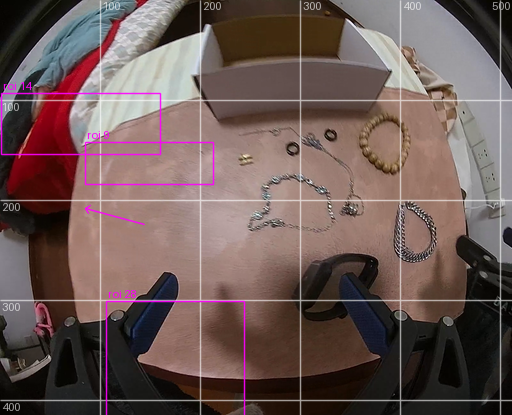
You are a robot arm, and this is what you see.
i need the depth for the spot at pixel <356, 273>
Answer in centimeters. That's 15.8 centimeters.
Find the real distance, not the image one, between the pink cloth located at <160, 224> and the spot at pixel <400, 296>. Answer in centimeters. About 25.9 centimeters, straight-line.
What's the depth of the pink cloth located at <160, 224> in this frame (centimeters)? 18.6 centimeters or so.
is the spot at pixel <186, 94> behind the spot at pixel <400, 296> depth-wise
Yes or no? Yes
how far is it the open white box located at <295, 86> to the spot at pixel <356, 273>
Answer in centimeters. Straight line: 18.4 centimeters.
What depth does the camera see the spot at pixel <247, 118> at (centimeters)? I'd estimate 19.5 centimeters.
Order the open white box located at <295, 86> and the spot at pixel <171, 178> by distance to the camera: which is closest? Closer: the open white box located at <295, 86>
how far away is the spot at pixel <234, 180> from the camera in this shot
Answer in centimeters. Close to 18.5 centimeters.
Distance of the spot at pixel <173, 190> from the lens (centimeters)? It's 19.1 centimeters away.
